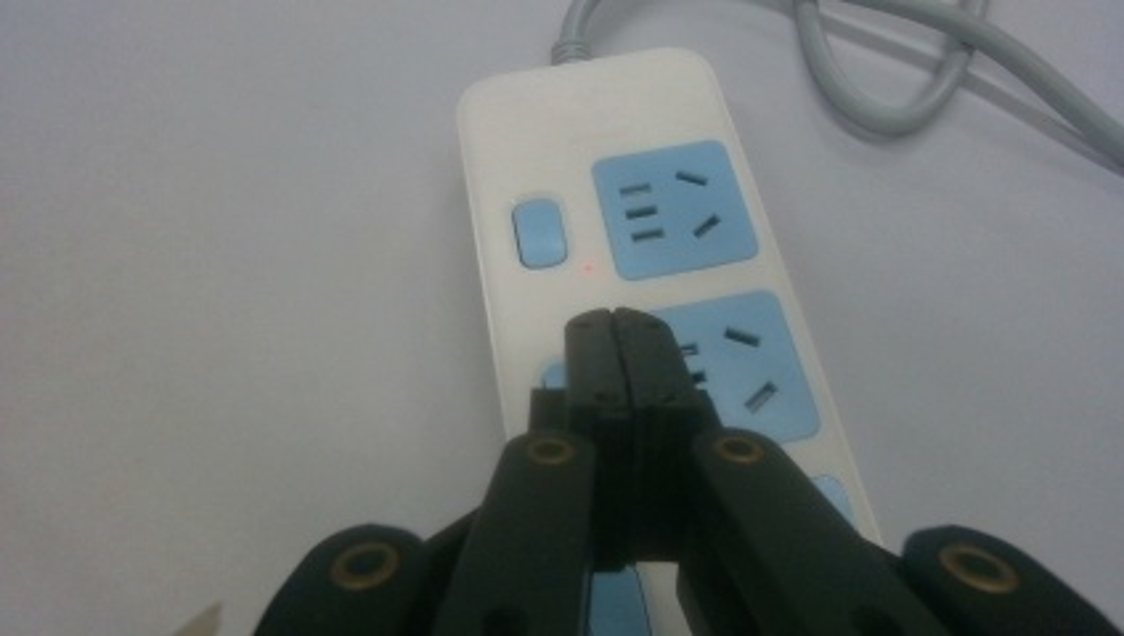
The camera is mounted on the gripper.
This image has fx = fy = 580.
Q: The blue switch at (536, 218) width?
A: 1.1 cm
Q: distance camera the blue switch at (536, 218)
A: 14.0 cm
